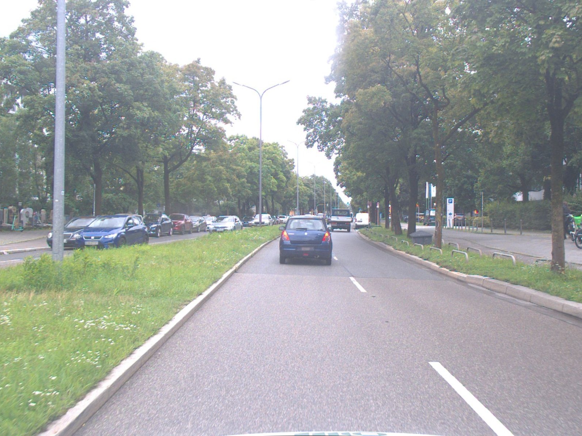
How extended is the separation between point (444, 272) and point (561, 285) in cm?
640

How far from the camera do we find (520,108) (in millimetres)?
11909

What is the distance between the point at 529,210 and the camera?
46.2 meters

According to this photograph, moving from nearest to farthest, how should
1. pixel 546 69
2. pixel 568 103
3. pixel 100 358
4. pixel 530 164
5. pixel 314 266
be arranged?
pixel 100 358, pixel 546 69, pixel 568 103, pixel 314 266, pixel 530 164

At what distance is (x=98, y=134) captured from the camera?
39.5 meters

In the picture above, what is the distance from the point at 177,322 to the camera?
26.4 feet

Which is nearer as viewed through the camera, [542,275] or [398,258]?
[542,275]

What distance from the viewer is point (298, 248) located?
17636 millimetres

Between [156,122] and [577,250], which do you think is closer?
[577,250]

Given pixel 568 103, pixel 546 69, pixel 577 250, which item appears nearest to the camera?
pixel 546 69

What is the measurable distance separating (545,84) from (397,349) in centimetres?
713

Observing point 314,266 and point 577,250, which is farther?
point 577,250

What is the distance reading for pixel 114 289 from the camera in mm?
10213

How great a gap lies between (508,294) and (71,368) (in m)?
9.74

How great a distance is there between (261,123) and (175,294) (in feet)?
107

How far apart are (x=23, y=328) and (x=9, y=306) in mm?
1511

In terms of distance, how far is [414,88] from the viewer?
26673 millimetres

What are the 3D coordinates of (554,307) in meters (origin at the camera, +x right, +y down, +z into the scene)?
(4.63, 1.50, 10.20)

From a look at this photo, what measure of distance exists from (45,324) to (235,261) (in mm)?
10079

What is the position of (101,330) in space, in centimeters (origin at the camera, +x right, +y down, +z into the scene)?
(-203, 115, 637)

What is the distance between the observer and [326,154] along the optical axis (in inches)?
1562

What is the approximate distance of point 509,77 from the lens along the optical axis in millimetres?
11999

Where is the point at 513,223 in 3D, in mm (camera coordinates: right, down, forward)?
(19570, 435, 51172)
